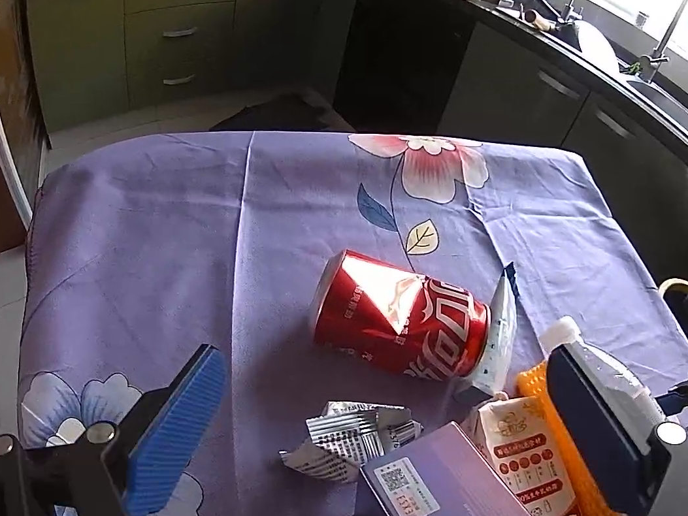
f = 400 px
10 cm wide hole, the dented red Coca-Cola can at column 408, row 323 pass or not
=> Yes
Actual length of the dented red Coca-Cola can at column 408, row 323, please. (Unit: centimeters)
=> 10.9 cm
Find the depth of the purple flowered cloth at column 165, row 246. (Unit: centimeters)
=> 28.6 cm
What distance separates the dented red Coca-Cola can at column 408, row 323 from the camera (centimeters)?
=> 23.8 cm
